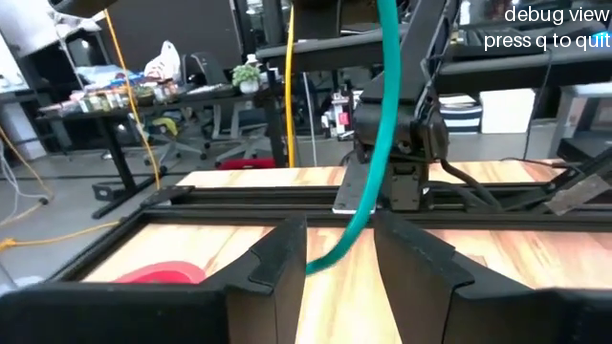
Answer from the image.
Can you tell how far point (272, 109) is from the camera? 204 centimetres
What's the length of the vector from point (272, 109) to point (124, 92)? 87 centimetres
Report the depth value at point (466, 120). 269 centimetres
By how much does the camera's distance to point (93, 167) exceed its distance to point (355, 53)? 277 centimetres
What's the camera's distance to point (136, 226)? 43 centimetres
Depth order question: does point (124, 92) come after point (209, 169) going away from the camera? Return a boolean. false
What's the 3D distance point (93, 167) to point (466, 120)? 391 centimetres
